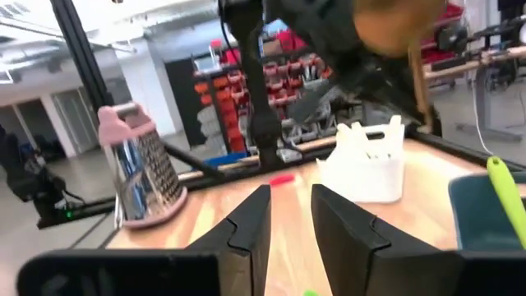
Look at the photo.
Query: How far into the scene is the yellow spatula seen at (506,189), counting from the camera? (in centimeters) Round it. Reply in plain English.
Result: The yellow spatula seen at (506,189) is at a depth of 26 cm.
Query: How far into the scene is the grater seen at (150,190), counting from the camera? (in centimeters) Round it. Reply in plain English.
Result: The grater seen at (150,190) is at a depth of 55 cm.
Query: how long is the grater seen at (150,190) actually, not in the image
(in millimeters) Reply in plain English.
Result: End to end, the grater seen at (150,190) spans about 258 mm.
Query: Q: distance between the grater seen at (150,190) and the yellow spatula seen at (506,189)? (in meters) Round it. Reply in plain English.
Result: The grater seen at (150,190) and the yellow spatula seen at (506,189) are 0.56 m apart.
